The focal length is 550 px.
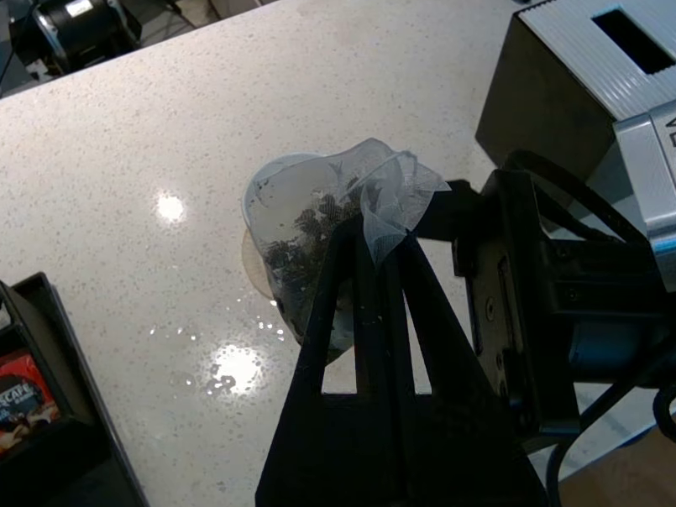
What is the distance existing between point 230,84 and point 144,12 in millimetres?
1087

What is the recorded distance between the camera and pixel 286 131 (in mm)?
575

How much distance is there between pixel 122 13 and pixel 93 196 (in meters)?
0.886

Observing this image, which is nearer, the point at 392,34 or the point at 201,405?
the point at 201,405

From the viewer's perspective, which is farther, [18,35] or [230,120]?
[18,35]

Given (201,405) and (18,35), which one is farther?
(18,35)

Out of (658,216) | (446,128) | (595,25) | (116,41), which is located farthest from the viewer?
(116,41)

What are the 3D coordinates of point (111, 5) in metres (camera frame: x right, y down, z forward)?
(-0.505, -0.552, 1.205)

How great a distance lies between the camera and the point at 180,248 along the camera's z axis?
0.513 meters

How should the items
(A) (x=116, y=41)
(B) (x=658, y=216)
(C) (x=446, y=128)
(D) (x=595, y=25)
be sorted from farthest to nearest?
(A) (x=116, y=41) → (C) (x=446, y=128) → (D) (x=595, y=25) → (B) (x=658, y=216)

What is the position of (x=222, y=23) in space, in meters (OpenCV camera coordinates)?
(-0.137, -0.271, 0.644)

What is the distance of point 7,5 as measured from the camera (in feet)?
4.890

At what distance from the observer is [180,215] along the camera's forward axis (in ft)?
1.734

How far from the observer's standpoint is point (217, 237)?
0.518 meters

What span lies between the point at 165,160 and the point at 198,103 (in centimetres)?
7.9

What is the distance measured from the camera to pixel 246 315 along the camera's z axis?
1.586 feet

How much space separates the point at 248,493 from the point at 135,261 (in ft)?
0.761

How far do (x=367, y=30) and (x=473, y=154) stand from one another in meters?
0.204

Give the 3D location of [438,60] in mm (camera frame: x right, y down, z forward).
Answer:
(111, -216, 616)

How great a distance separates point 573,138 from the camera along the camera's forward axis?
1.400 feet

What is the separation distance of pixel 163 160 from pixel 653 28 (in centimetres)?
44.7

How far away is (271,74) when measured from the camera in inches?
23.93

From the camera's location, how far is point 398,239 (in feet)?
0.435
